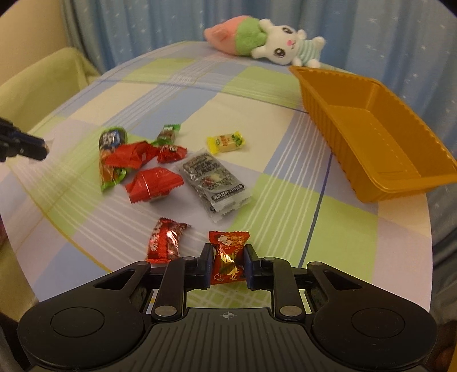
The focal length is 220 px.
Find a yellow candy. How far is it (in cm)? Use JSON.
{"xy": [226, 142], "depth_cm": 25.9}
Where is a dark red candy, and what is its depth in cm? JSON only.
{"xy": [165, 240], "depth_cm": 17.2}
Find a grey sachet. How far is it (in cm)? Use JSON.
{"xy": [214, 180], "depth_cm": 20.6}
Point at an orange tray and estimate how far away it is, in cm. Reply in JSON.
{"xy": [400, 183], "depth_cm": 14.9}
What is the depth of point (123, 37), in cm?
85.1
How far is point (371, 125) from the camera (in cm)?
31.1
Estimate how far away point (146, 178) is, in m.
0.185
